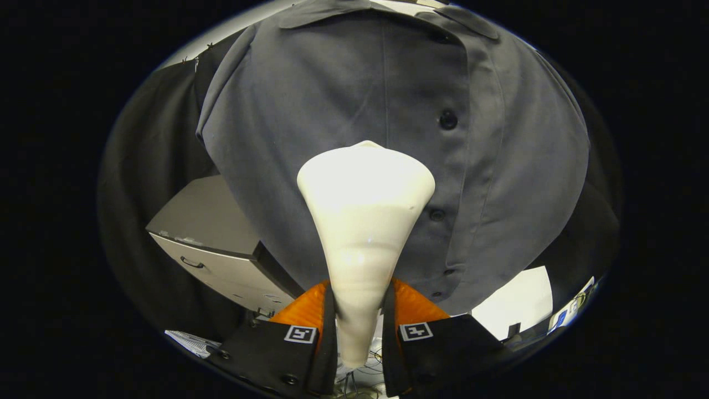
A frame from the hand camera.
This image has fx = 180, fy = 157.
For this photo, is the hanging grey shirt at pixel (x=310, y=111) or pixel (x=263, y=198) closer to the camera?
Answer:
That's the hanging grey shirt at pixel (x=310, y=111).
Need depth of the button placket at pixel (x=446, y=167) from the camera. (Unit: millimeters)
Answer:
133 mm.
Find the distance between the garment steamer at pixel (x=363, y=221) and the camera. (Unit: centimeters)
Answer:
I'd estimate 11.3 cm.
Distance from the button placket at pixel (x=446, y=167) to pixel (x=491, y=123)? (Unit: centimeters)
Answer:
About 6.5 cm apart.
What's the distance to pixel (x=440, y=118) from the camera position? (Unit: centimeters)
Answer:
Around 11.2 cm.
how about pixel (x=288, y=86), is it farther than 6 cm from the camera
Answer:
yes
